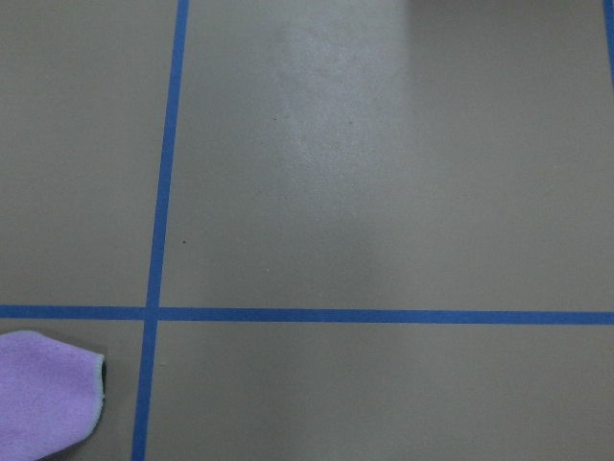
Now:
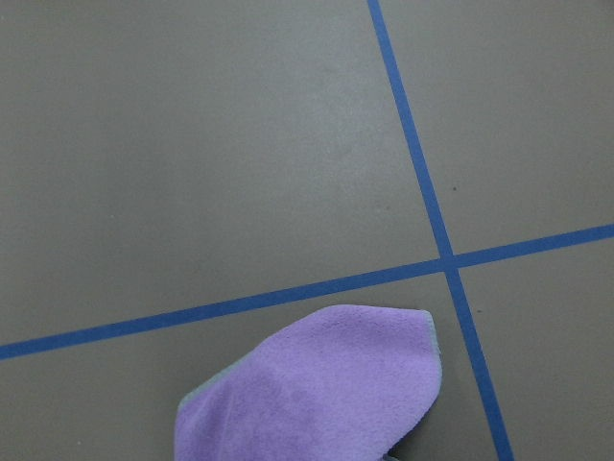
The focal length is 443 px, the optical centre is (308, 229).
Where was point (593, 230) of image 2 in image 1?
[298, 311]
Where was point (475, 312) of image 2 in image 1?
[157, 365]
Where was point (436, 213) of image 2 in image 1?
[159, 263]
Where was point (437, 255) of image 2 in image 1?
[144, 304]
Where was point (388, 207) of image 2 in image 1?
[116, 247]
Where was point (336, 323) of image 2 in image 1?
[13, 349]
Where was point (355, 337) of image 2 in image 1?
[26, 366]
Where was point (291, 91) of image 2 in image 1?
[67, 110]
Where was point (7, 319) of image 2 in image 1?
out of view
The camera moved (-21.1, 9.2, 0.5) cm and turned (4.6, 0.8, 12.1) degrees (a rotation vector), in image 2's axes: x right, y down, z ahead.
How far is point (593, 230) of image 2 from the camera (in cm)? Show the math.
Same point in image 1: (298, 311)
Lens distortion: small
Corrected for the turn = (298, 311) rotated by (-4.6, -0.8, -12.1) degrees = (313, 349)
Shift in x = 313 - 593 = -280 px
Pixels from centre = 313 - 308 = 5 px
Depth = (focal length * move right - pixels from centre * move ahead) / shift = (443 * (-21.1) - 5 * 0.5) / (-280) = (-9347.3 - 2.5) / (-280) = -9349.8 / (-280) = 33.4 cm
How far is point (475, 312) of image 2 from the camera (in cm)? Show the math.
Same point in image 1: (157, 365)
Lens distortion: small
Corrected for the turn = (157, 365) rotated by (-4.6, -0.8, -12.1) degrees = (182, 436)
Shift in x = 182 - 475 = -293 px
Pixels from centre = 182 - 308 = -126 px
Depth = (focal length * move right - pixels from centre * move ahead) / shift = (443 * (-21.1) - (-126) * 0.5) / (-293) = (-9347.3 - (-63)) / (-293) = -9284.3 / (-293) = 31.7 cm
